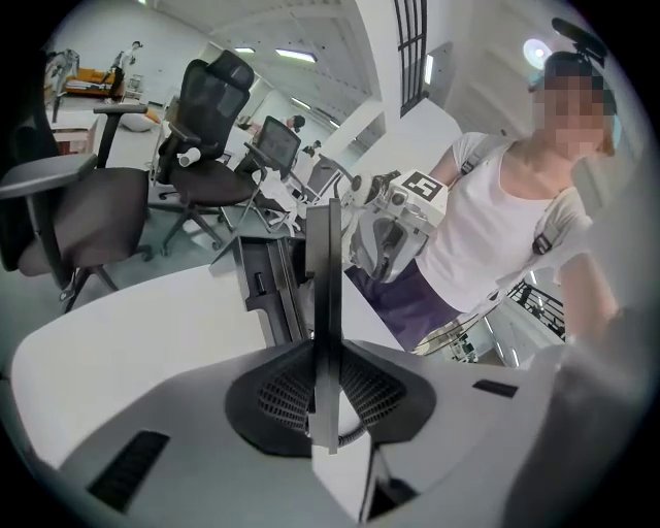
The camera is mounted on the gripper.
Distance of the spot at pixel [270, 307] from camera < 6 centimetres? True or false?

false

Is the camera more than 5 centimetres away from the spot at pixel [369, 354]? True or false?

true

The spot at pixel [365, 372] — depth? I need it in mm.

80 millimetres

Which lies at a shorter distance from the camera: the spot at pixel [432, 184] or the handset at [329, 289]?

the handset at [329, 289]

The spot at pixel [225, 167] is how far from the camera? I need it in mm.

910 millimetres

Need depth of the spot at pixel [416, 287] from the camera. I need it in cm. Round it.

41 centimetres

